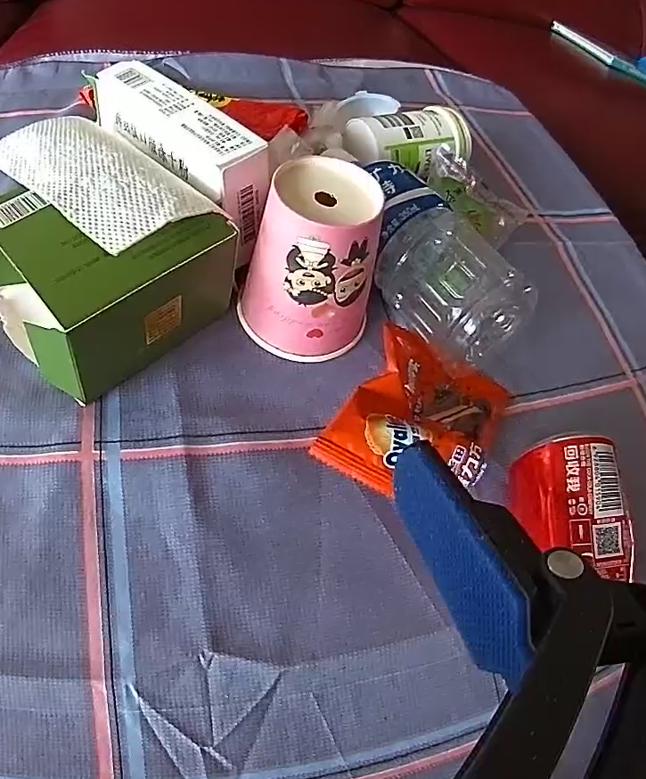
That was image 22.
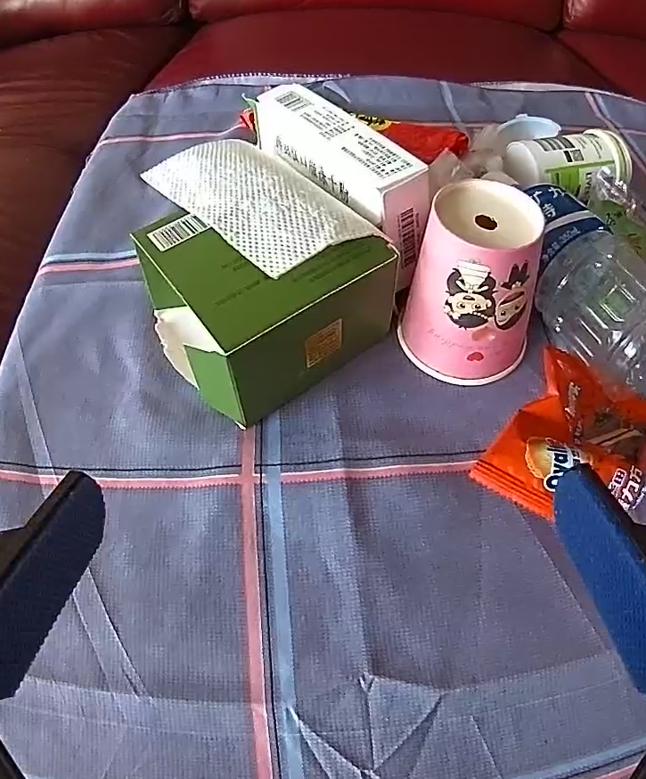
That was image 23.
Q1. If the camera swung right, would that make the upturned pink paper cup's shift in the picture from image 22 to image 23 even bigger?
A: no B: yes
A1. A: no

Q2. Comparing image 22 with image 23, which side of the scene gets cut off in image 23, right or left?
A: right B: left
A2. A: right

